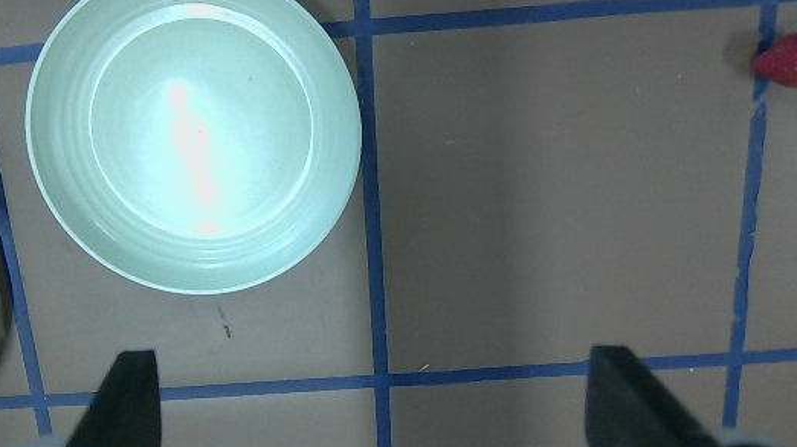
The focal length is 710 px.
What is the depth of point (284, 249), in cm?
44.0
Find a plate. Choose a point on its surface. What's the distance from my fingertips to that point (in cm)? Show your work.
Where the fingertips would meet: at (372, 364), depth ≈ 15.9 cm
Plate: at (194, 109), depth ≈ 43.0 cm
Forward = object depth − fingertip depth = 43.0 − 15.9 = 27.1 cm
Right of the fingertips ≈ -8.7 cm
Down from the fingertips ≈ -8.8 cm
Total distance = √(forward² + right² + down²) = √(27.1² + (-8.7)² + (-8.8)²) = 29.8 cm
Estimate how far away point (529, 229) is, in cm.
45.5
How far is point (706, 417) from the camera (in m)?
0.489
